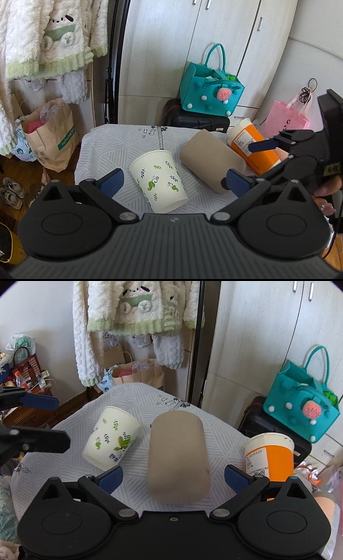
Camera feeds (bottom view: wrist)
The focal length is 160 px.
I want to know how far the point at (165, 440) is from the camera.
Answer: Approx. 0.184 metres.
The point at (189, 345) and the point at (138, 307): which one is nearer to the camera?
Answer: The point at (138, 307).
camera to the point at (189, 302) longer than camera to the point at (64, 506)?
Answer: Yes.
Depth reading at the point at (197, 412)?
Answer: Approx. 0.313 metres.
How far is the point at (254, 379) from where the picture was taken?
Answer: Approx. 0.670 metres.
